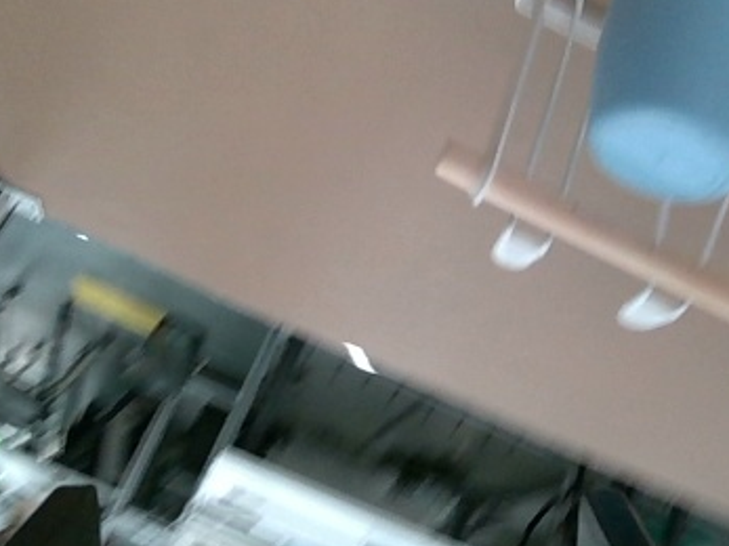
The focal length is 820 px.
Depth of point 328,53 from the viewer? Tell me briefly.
Somewhere near 0.529 meters.
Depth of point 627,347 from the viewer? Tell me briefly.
Somewhere near 0.731 meters.
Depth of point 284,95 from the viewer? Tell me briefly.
Somewhere near 0.589 meters.
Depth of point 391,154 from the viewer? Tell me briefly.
Somewhere near 0.604 meters.
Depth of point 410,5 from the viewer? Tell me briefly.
Somewhere near 0.467 meters.
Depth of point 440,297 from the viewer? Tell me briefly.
Somewhere near 0.775 meters.
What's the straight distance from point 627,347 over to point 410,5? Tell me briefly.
Close to 0.405 meters.
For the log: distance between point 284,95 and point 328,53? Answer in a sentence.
My estimate is 0.070 meters.
